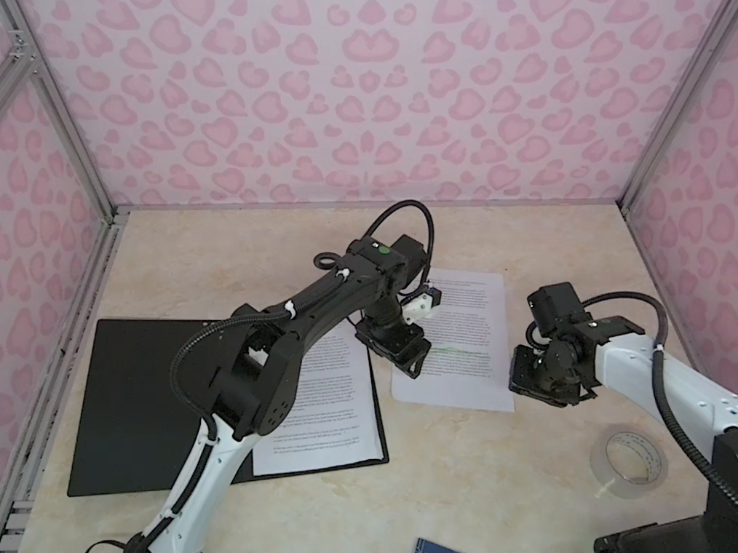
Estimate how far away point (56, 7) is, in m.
0.91
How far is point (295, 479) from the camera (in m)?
0.85
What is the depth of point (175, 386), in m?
0.54
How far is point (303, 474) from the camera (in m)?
0.86
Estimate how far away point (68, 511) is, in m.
0.82
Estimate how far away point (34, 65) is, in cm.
93.9
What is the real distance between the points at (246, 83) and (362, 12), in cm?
25.6
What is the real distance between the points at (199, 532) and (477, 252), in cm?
75.4
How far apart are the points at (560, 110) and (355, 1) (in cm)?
46.8
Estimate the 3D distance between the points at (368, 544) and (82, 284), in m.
0.77
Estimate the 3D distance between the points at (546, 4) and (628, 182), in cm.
49.6
